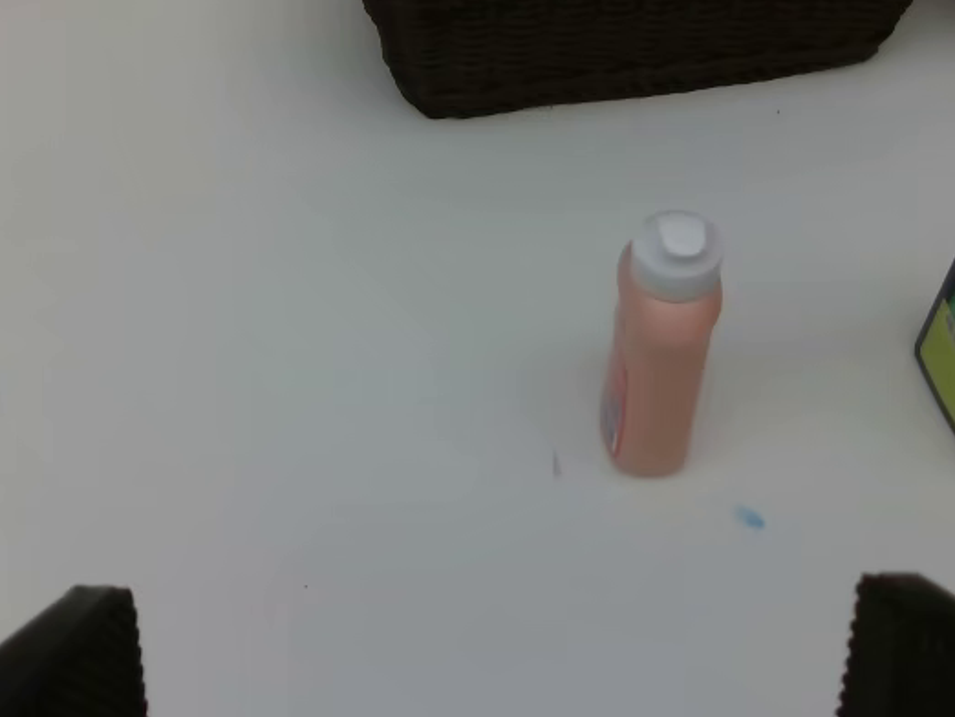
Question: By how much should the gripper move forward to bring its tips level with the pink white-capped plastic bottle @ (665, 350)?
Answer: 22.7 cm

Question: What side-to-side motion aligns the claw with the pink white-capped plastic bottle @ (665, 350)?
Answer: 6.4 cm right

